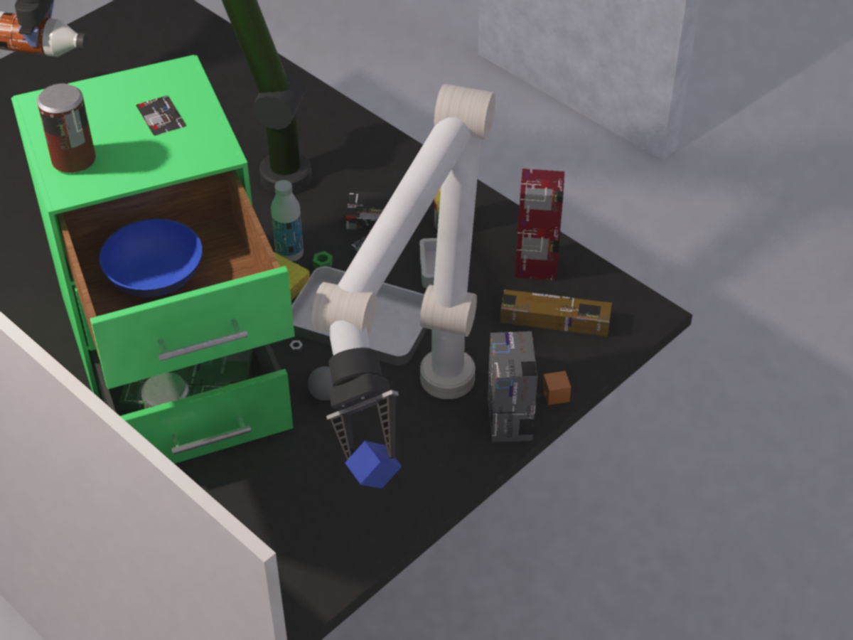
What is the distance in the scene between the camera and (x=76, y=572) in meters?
2.674

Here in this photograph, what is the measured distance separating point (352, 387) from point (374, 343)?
1.655ft

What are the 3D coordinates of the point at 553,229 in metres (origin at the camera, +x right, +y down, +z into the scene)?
(0.221, -0.158, 2.579)

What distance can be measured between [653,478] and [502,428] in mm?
1200

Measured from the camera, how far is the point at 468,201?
224.6 centimetres

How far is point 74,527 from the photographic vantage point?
2514 millimetres

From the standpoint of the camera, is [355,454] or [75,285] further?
[75,285]

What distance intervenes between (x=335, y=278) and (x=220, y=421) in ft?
1.425

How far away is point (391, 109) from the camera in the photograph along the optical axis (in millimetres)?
4450

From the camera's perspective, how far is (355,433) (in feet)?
7.964

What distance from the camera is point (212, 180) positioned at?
2285 millimetres

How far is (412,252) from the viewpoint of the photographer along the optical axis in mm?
2722

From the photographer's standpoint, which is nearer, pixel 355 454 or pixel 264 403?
pixel 355 454

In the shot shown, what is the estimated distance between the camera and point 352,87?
14.842 feet

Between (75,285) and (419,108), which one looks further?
(419,108)

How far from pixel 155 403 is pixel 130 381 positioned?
217 mm

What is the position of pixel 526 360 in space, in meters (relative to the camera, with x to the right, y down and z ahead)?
(0.157, 0.064, 2.322)
